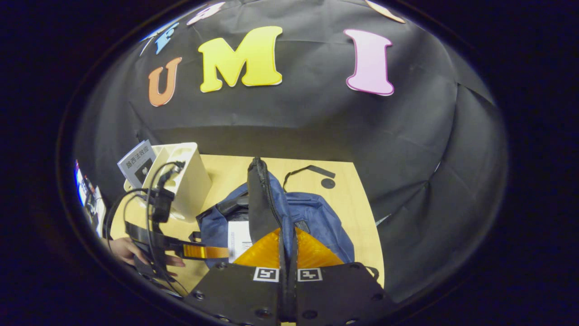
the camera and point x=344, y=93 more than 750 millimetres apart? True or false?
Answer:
false
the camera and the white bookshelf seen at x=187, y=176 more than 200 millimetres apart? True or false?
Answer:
true
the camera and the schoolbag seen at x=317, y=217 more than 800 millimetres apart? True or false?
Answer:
false
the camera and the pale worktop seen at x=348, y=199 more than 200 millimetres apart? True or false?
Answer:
true
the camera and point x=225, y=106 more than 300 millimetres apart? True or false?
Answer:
true
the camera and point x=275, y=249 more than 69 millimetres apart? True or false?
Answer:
true
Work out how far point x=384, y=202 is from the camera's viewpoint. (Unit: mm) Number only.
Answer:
719
